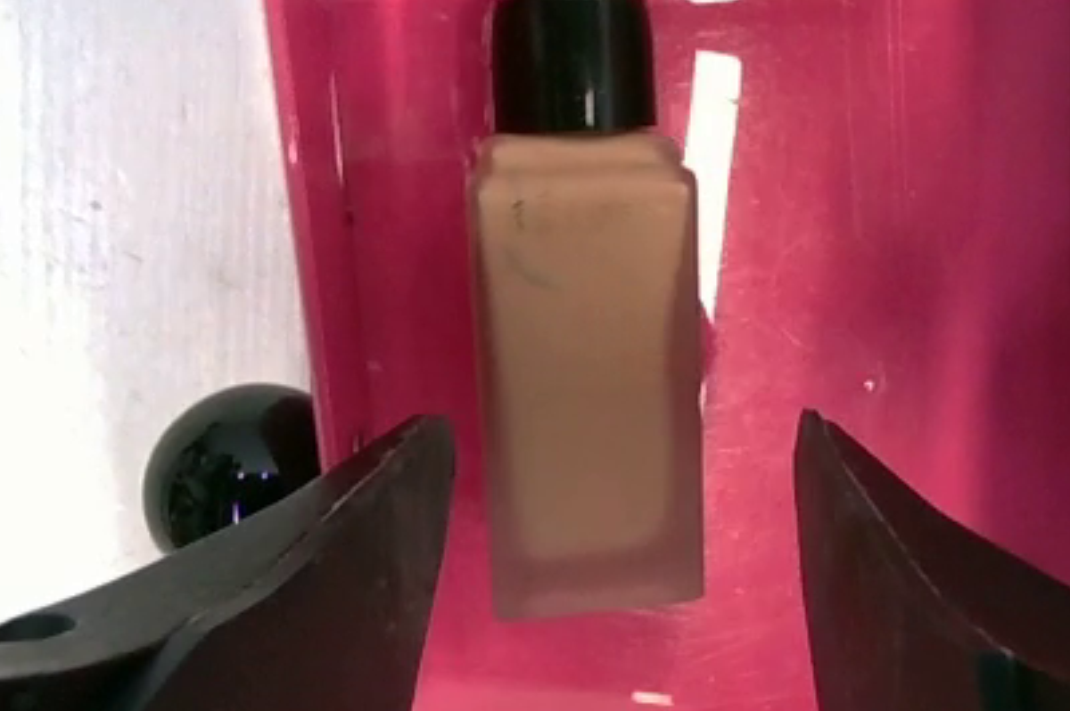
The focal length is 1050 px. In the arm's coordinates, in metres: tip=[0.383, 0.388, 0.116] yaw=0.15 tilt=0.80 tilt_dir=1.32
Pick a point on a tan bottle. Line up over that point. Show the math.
Tan bottle: pixel (587, 391)
Where the gripper would land: (619, 439)
Error right in the picture ≈ -0.005 m
Error up in the picture ≈ 0.007 m
Picture right, in the arm's axes = (cos(yaw), sin(yaw)) = (cos(0.15), sin(0.15)) = (0.989, 0.149)
Picture up, in the arm's axes = (-sin(yaw), cos(yaw)) = (-0.149, 0.989)
Move = error right × picture right + error up × picture up = -0.005 × (0.989, 0.149) + 0.007 × (-0.149, 0.989) = (-0.006, 0.006) m
Target = tip + move = (0.383, 0.388) + (-0.006, 0.006) = (0.377, 0.394) m
Length of the move = √((-0.006)² + 0.006²) = 0.008 m
Lined up to begin with (within 0.02 m)? 0.008 < 0.02, so yes
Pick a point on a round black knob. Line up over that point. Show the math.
Round black knob: pixel (223, 463)
Where the gripper would land: (619, 439)
Error right in the picture ≈ -0.053 m
Error up in the picture ≈ -0.002 m
Picture right, in the arm's axes = (cos(yaw), sin(yaw)) = (cos(0.15), sin(0.15)) = (0.989, 0.149)
Picture up, in the arm's axes = (-sin(yaw), cos(yaw)) = (-0.149, 0.989)
Move = error right × picture right + error up × picture up = -0.053 × (0.989, 0.149) + (-0.002) × (-0.149, 0.989) = (-0.052, -0.010) m
Target = tip + move = (0.383, 0.388) + (-0.052, -0.010) = (0.331, 0.378) m
Length of the move = √((-0.052)² + (-0.010)²) = 0.053 m
Lined up to begin with (within 0.02 m)? 0.053 ≥ 0.02, so no
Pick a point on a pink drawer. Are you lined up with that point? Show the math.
Pink drawer: pixel (958, 148)
Where the gripper would land: (619, 439)
Error right in the picture ≈ 0.067 m
Error up in the picture ≈ 0.041 m
Picture right, in the arm's axes = (cos(yaw), sin(yaw)) = (cos(0.15), sin(0.15)) = (0.989, 0.149)
Picture up, in the arm's axes = (-sin(yaw), cos(yaw)) = (-0.149, 0.989)
Move = error right × picture right + error up × picture up = 0.067 × (0.989, 0.149) + 0.041 × (-0.149, 0.989) = (0.060, 0.051) m
Target = tip + move = (0.383, 0.388) + (0.060, 0.051) = (0.443, 0.439) m
Length of the move = √(0.060² + 0.051²) = 0.079 m
Lined up (within 0.02 m)? 0.079 ≥ 0.02, so no
